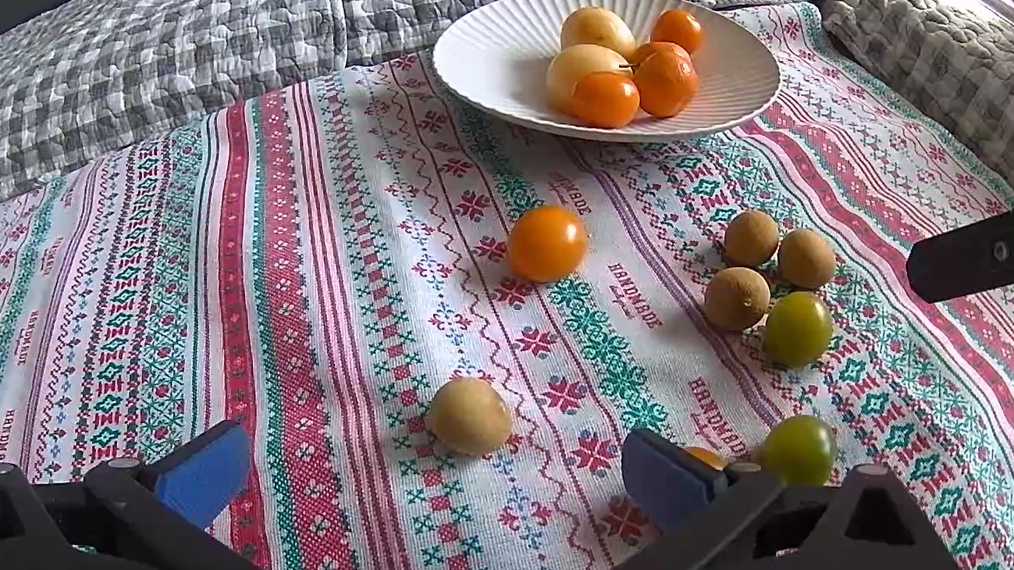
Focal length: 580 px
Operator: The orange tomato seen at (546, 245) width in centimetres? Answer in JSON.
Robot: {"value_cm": 3.4}
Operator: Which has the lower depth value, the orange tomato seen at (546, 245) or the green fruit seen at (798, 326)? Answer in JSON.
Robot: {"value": "green fruit"}
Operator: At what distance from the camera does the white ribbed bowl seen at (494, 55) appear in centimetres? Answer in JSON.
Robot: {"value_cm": 35.0}
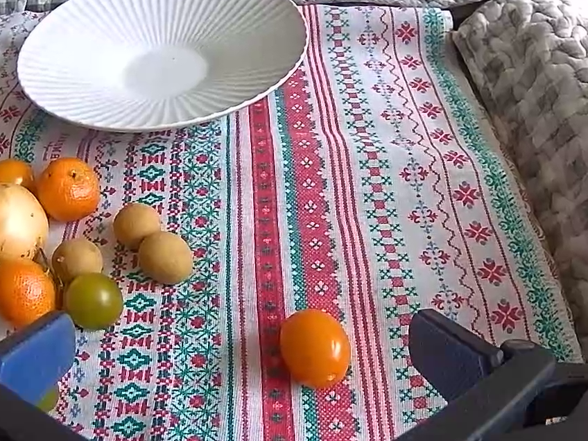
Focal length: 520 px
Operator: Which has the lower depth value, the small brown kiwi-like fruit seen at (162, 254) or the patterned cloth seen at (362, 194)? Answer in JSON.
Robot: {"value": "small brown kiwi-like fruit"}
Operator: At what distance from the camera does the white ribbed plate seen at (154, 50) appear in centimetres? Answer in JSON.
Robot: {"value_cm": 39.9}
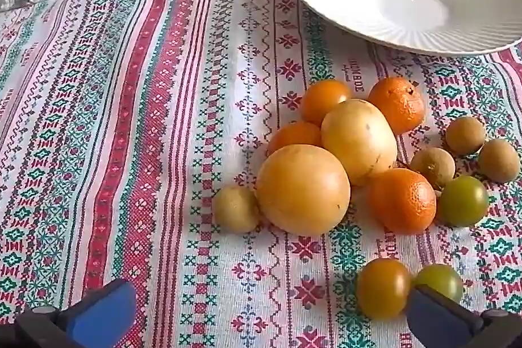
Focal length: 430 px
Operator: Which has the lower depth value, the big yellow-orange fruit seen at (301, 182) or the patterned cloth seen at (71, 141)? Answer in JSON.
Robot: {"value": "big yellow-orange fruit"}
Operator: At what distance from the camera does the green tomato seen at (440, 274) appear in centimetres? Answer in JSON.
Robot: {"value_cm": 19.9}
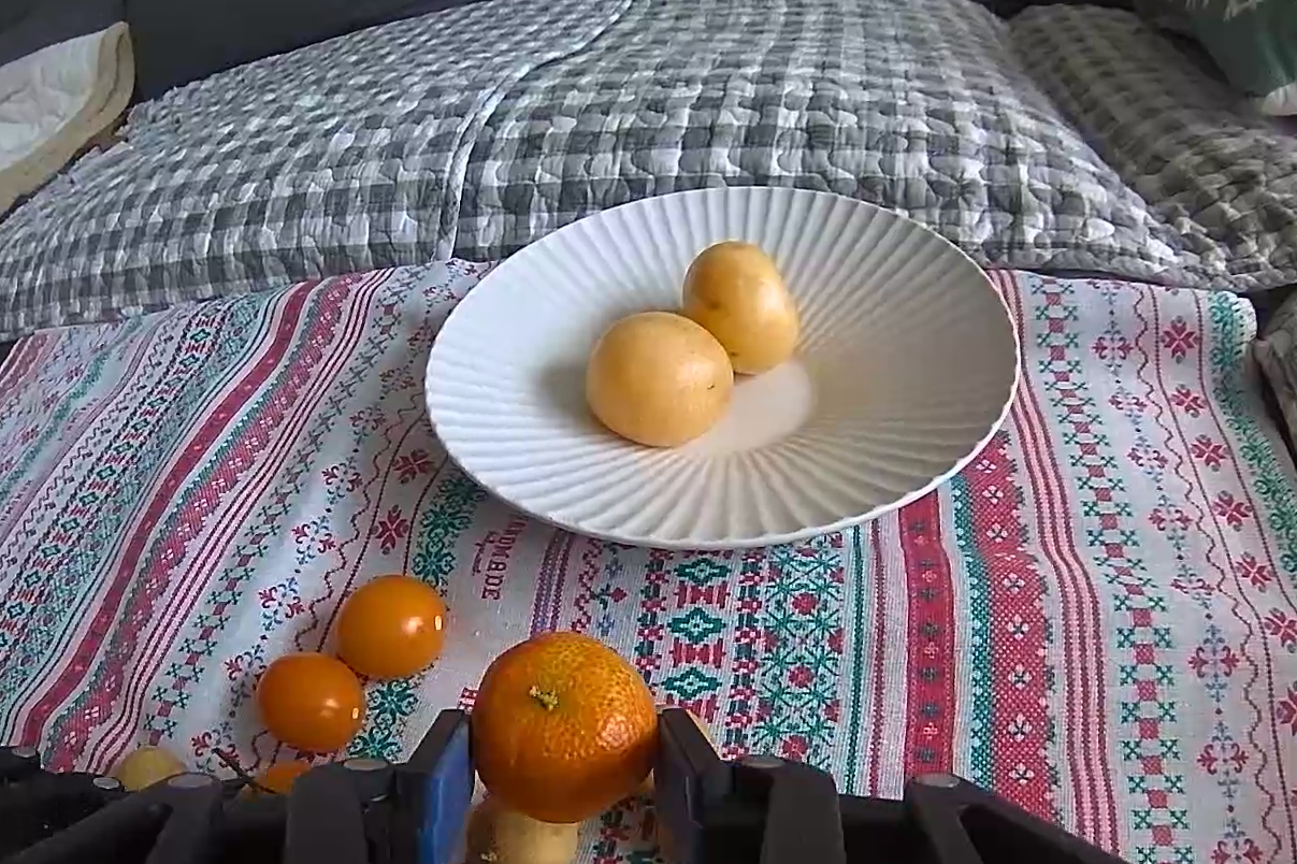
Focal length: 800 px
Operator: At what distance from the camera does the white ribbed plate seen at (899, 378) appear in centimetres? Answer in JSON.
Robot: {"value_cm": 25.8}
